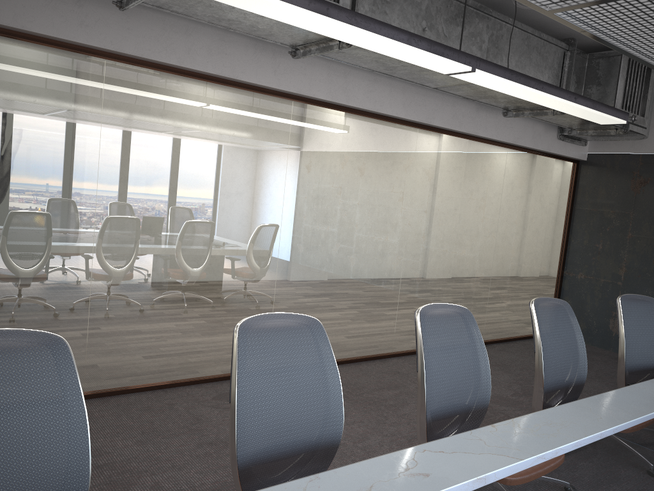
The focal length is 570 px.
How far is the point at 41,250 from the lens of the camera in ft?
12.4

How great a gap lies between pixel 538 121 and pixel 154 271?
4914 mm

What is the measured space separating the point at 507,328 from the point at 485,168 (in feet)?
6.97

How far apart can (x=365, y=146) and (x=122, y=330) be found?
2.71m

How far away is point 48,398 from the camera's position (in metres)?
1.59

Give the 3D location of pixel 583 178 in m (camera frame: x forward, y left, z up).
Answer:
(7.66, -3.47, 0.91)

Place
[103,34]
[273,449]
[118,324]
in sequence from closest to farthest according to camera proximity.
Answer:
1. [273,449]
2. [103,34]
3. [118,324]

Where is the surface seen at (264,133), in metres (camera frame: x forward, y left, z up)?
(4.69, 0.52, 0.92)

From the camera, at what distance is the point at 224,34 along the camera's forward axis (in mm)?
4229

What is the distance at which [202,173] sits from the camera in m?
4.40

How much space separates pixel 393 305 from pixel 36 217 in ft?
11.4

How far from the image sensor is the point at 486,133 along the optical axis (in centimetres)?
626

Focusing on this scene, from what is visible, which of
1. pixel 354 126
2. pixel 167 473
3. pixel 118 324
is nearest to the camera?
pixel 167 473

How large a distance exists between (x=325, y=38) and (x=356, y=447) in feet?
8.97

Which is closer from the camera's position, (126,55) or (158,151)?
(126,55)

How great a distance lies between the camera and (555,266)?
7752mm

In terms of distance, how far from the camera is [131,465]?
322 centimetres

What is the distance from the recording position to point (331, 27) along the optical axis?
278cm

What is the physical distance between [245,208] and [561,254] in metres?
5.00

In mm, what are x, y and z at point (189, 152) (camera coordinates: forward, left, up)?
(4314, 1048, 708)

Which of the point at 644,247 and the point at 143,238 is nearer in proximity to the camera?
the point at 143,238

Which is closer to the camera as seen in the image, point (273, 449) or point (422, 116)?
point (273, 449)

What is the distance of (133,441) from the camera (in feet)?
11.5
